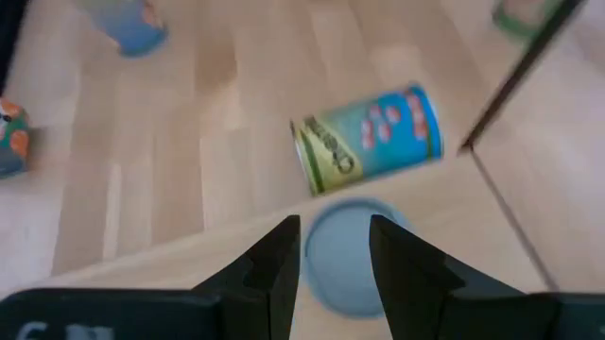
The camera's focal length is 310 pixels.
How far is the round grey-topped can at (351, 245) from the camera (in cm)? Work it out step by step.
True size ~ 6.4 cm
Endpoints: (336, 312), (362, 199)
Size in the image = sqrt((362 - 336)**2 + (312 - 199)**2) = 116 px
Distance = focal length * true size / size in the image = 310 * 6.4 / 116 = 17.1 cm
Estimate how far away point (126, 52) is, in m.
0.36
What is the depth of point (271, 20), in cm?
35.8
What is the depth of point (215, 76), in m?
0.33
